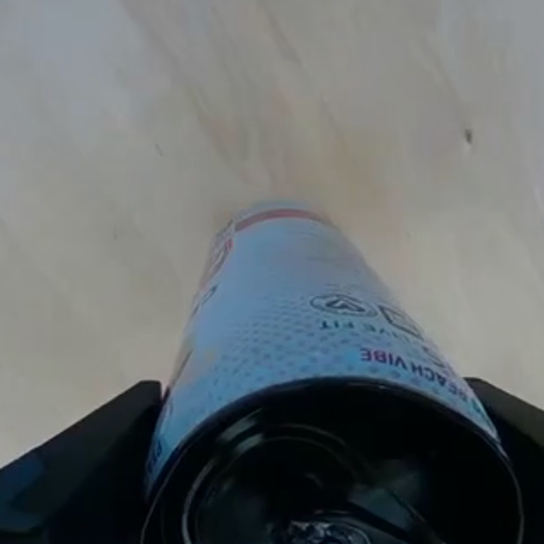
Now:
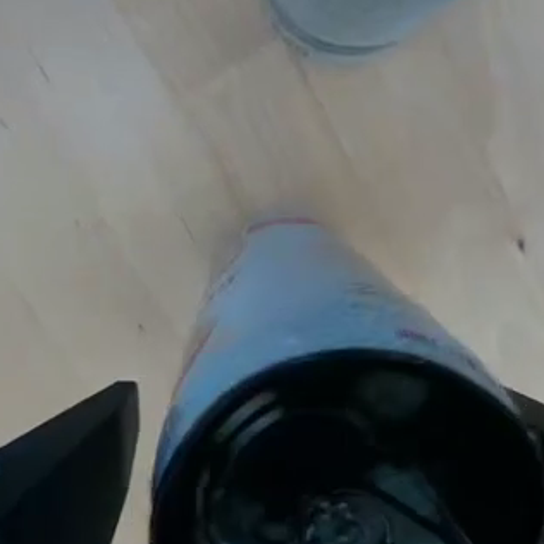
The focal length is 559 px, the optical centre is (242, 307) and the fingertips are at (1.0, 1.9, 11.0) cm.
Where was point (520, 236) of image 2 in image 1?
[468, 126]
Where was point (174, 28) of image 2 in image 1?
out of view
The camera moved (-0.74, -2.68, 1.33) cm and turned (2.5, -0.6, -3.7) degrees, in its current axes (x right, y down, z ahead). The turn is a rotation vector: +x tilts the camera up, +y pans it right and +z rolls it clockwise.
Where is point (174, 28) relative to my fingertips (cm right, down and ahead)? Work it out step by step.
Match in image 1: out of view, so can't triangulate
Depth ≈ 19.4 cm
Right of the camera = (x - centre x) * depth / focal length = (174 - 242) * 19.4 / 559 = -2.4 cm
Down from the camera = (y - centre y) * depth / focal length = (28 - 307) * 19.4 / 559 = -9.7 cm
Offset = (right, down, depth) - fingertips = (-2.4, -9.7, 19.4) - (1.0, 1.9, 11.0) = (-3.4, -11.6, 8.4) cm
If I closed now, would that point be between the fingertips? no
